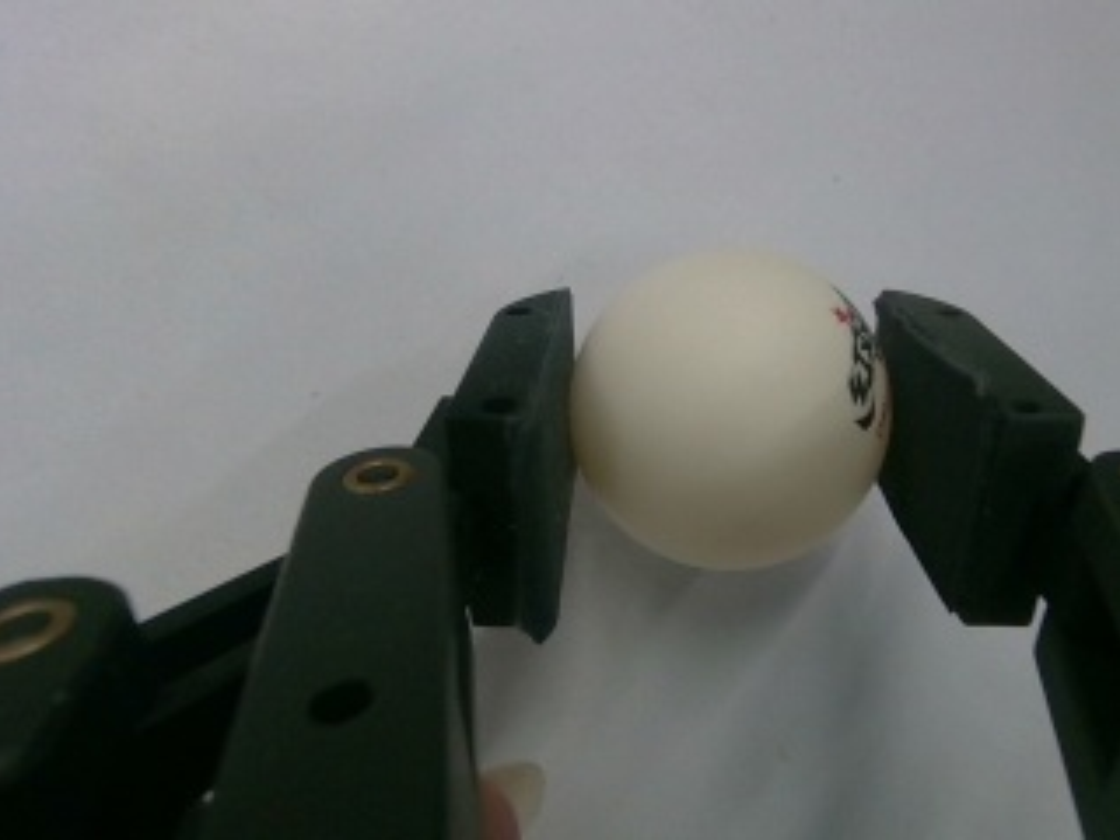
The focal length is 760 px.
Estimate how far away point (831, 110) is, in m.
0.160
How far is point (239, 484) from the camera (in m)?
0.104
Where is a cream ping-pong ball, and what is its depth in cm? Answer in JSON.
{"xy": [729, 376], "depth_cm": 8.0}
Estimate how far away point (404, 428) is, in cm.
11.2
